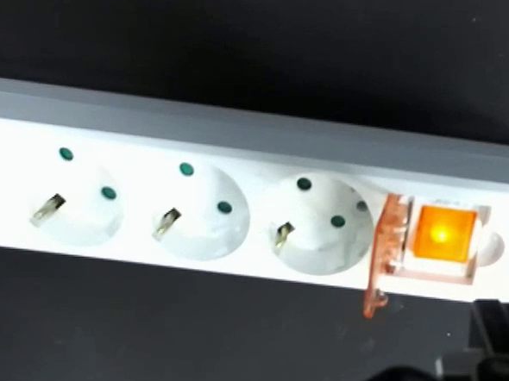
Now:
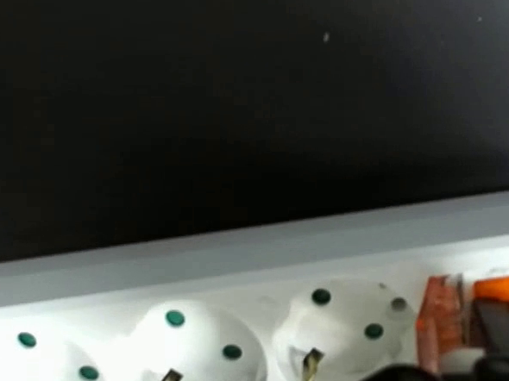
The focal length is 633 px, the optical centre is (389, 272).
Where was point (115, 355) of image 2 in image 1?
[133, 185]
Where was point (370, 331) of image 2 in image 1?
[335, 220]
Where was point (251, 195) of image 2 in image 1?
[264, 86]
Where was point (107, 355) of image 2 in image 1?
[127, 183]
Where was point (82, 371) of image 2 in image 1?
[104, 190]
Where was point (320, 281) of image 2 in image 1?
[306, 172]
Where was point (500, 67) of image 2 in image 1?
[484, 38]
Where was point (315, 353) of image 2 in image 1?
[288, 226]
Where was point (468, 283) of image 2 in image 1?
[417, 205]
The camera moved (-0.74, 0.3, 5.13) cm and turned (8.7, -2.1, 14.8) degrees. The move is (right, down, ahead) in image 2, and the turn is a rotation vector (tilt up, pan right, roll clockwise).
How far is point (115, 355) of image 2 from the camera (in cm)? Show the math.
In image 1: (133, 185)
Lens distortion: small
With the camera's turn undone = (133, 185) rotated by (-8.7, 2.1, -14.8) degrees = (159, 345)
Parallax in x = 159 - 115 = 44 px
Pixels from centre = 159 - 389 = -230 px
Depth = (focal length × move right - pixels from centre × move ahead) / parallax = (633 × (-0.74) - (-230) × 5.13) / 44 = (-468.42 - (-1179.9)) / 44 = 711.48 / 44 = 16.2 cm
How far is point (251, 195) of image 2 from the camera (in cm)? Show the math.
In image 1: (264, 86)
Lens distortion: small
With the camera's turn undone = (264, 86) rotated by (-8.7, 2.1, -14.8) degrees = (261, 220)
Parallax in y = 220 - 195 = 25 px
Pixels from centre = 220 - 272 = -52 px
Depth = (focal length × move down - pixels from centre × move ahead) / parallax = (633 × 0.3 - (-52) × 5.13) / 25 = (189.9 - (-266.76)) / 25 = 456.66 / 25 = 18.3 cm
